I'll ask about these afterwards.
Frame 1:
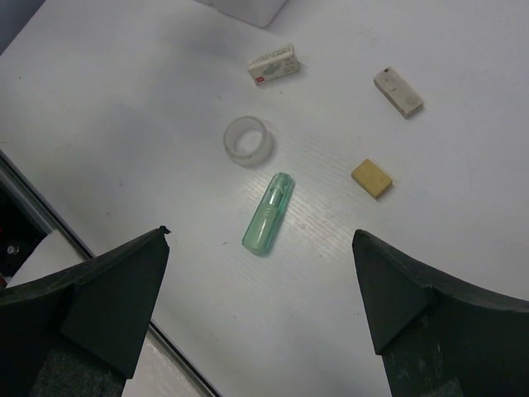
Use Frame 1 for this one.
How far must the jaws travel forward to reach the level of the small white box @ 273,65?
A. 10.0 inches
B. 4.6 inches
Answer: A.
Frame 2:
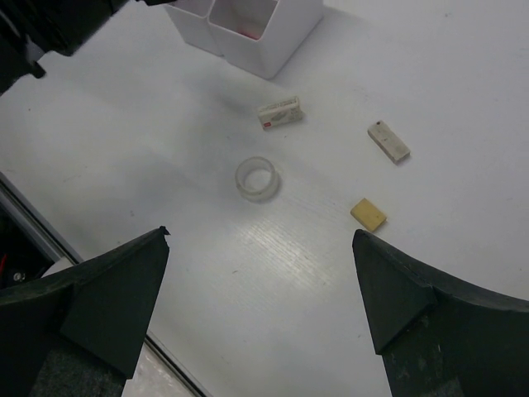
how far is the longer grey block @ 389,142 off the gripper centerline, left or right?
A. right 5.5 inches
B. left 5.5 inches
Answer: A.
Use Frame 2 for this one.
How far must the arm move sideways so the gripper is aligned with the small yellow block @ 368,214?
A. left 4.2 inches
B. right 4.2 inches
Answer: B.
